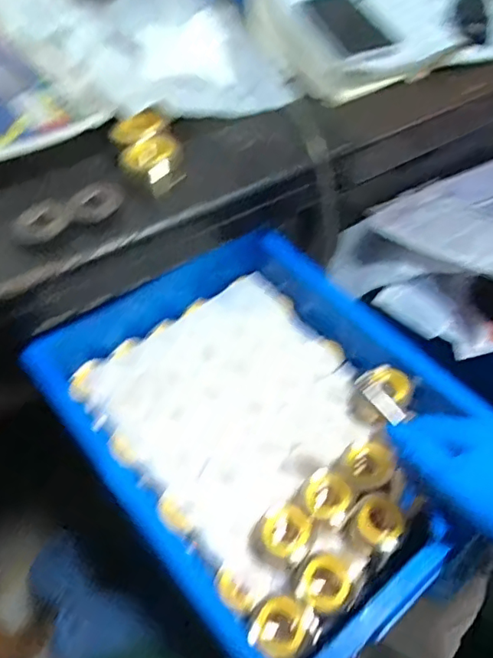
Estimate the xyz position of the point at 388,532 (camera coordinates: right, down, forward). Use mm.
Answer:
(103, 148, 392)

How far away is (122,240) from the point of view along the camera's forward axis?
1.484 ft

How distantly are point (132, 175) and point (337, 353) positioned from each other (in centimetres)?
24.6

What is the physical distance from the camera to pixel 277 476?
45.6 cm

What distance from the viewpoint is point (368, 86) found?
1.934 feet

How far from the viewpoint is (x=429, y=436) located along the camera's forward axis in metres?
0.341

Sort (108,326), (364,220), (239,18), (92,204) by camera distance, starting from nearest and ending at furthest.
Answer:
(92,204)
(108,326)
(239,18)
(364,220)

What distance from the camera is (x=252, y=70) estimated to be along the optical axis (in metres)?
0.557

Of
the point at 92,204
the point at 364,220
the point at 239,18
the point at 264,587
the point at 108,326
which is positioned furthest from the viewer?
the point at 364,220

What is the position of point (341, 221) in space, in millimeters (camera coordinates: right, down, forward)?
(127, -143, 727)

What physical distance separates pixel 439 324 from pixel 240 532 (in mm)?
356

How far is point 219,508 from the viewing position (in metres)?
0.440

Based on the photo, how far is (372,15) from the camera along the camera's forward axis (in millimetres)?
641

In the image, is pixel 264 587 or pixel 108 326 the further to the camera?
pixel 108 326

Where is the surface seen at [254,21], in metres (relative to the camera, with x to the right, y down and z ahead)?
(0.009, -0.339, 0.602)

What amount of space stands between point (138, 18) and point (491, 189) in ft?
1.604

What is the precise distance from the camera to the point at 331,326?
0.517m

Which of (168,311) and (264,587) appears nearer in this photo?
(264,587)

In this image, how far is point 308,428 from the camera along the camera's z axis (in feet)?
1.577

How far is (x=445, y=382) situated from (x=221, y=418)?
0.195 meters

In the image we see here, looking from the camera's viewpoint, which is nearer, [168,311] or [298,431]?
[298,431]

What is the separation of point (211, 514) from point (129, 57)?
0.441m

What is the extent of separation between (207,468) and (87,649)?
20.4cm
